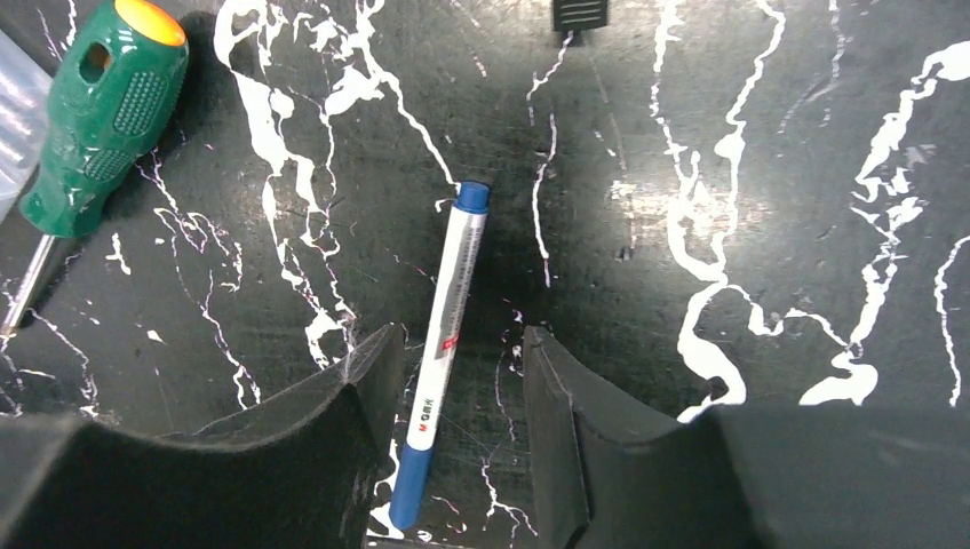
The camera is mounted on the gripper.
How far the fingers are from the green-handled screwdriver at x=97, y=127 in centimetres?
around 11.9 cm
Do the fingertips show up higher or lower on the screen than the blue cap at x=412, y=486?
higher
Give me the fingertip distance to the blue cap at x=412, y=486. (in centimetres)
around 8.0 cm
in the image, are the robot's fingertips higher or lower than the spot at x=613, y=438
higher
